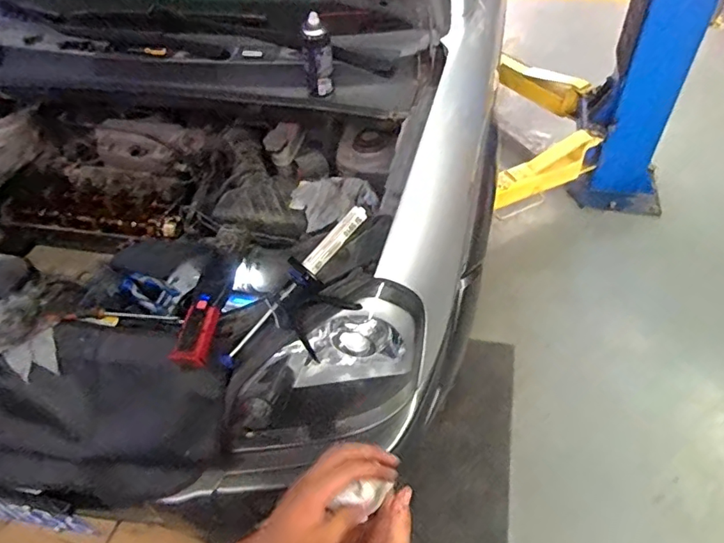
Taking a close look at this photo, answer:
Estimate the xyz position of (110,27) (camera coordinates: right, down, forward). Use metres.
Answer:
(-0.654, -0.637, 1.366)

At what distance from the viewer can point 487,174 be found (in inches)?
51.53

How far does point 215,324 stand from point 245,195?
433mm

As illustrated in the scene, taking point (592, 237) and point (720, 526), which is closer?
point (720, 526)

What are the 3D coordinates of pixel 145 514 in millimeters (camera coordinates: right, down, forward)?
(-440, 496, 1061)

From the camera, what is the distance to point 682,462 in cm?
175.4

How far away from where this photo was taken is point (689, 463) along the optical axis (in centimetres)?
175.1

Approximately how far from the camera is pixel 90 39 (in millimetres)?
1382

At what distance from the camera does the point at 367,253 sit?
94.4cm

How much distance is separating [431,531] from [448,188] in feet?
3.630

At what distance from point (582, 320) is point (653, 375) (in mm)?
354

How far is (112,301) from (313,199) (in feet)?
1.492

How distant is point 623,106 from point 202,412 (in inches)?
85.00

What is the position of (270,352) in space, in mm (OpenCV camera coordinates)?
(-156, 139, 883)

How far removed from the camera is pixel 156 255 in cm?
104.0

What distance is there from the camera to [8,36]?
1.460 meters

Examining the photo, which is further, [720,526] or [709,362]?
[709,362]

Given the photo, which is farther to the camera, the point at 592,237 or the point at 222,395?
the point at 592,237

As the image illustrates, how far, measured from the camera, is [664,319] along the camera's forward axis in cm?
217.8

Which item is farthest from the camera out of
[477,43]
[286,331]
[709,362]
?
[709,362]

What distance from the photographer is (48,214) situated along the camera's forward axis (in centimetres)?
143.5

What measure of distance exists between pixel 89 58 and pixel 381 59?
76.2 cm

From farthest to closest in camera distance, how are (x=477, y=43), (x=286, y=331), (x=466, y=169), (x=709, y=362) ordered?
1. (x=709, y=362)
2. (x=477, y=43)
3. (x=466, y=169)
4. (x=286, y=331)
